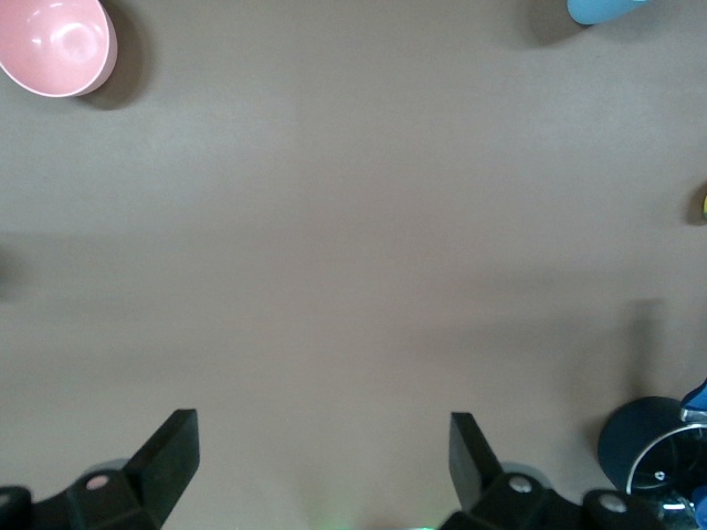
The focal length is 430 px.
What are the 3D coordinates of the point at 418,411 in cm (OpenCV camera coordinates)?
(9.1, 21.2, 62.6)

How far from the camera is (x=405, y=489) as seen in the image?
2.146ft

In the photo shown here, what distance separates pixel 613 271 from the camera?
0.58 m

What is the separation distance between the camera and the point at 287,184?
561 millimetres

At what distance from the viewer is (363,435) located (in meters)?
0.64

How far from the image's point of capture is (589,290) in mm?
588

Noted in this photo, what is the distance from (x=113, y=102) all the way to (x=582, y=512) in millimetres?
632

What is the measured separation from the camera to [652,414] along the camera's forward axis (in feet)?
1.91

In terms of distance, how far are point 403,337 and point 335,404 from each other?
0.14 metres

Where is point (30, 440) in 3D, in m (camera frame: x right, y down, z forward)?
(-0.491, 0.261, 0.638)

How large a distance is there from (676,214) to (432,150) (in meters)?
0.34

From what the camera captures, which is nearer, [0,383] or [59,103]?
[59,103]

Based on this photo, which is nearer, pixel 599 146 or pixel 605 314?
pixel 599 146

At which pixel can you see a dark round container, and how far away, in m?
[652,447], 0.591 m

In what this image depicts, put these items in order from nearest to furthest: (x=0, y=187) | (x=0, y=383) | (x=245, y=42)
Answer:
(x=245, y=42), (x=0, y=187), (x=0, y=383)

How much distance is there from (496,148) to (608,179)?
155 mm

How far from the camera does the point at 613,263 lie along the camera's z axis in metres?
0.58

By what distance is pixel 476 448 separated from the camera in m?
0.12
